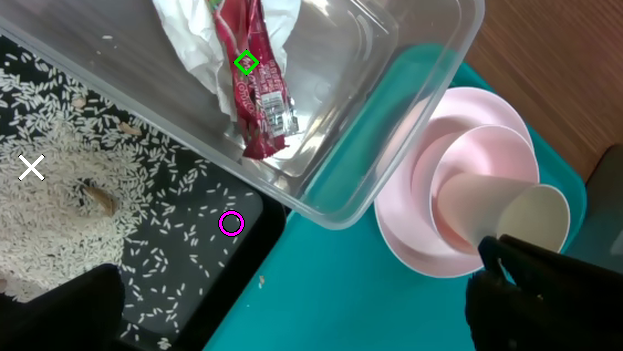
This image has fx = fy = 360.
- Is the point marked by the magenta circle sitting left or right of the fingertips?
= left
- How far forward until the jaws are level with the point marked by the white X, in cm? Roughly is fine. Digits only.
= 16
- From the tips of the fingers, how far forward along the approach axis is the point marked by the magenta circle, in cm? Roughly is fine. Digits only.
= 18
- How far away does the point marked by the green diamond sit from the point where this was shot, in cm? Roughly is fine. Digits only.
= 25
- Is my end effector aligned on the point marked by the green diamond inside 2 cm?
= No
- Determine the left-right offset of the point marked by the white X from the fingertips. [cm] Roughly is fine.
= 19 left
